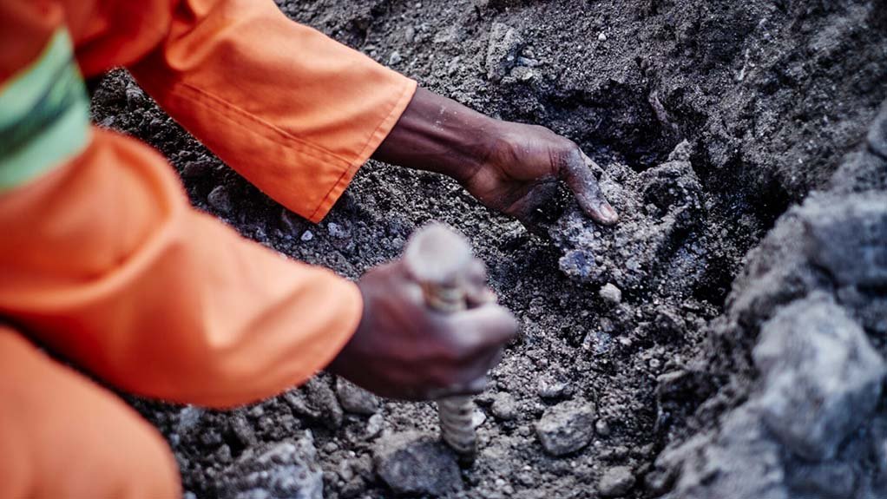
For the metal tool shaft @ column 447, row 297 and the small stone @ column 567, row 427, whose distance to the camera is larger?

small stone

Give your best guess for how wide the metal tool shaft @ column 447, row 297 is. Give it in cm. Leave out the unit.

2.9

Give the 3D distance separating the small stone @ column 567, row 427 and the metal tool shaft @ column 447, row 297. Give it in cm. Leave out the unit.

23.8

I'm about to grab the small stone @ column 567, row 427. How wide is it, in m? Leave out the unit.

0.046

